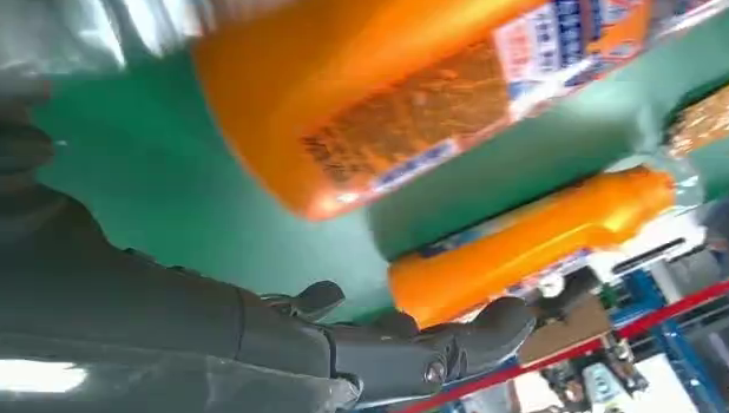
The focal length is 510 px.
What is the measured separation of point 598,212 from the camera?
0.424 m

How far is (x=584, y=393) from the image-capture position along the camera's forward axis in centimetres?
359.8

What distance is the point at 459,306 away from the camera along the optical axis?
45.3 cm

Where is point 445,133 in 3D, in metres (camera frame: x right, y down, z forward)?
(0.026, -0.023, 0.162)

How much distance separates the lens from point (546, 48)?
0.482 feet

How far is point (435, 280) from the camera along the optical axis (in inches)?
17.86

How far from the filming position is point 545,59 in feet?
0.492

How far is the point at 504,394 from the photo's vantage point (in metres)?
3.039

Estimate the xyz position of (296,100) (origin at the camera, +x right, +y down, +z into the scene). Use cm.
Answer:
(-1.9, -2.9, 14.3)

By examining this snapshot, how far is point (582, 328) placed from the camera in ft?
3.525

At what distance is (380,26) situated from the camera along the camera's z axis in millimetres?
130
